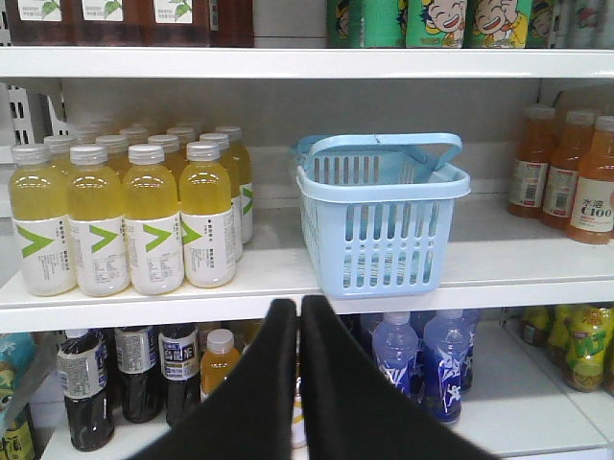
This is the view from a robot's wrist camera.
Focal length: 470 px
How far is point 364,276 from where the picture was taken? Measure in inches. About 23 in from the camera.
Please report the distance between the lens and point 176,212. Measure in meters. 0.58 m, roughly.
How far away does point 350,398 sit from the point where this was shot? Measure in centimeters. Estimated at 7 cm.
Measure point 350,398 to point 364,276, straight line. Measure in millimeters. It comes to 508 mm.
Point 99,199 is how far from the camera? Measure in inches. Close to 22 in.
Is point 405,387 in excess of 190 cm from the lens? No
